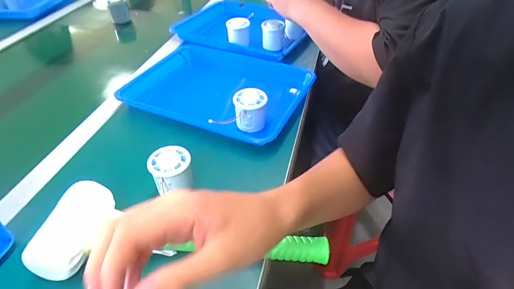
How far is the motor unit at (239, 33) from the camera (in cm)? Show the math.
Opposite edges: (238, 17), (238, 44)
Real span: about 6.8 cm
Span in pixels = 44 - 17 = 27 px
Focal length: about 330 px
Depth = focal length * real span / span in pixels = 330 * 6.8 / 27 = 83.1 cm
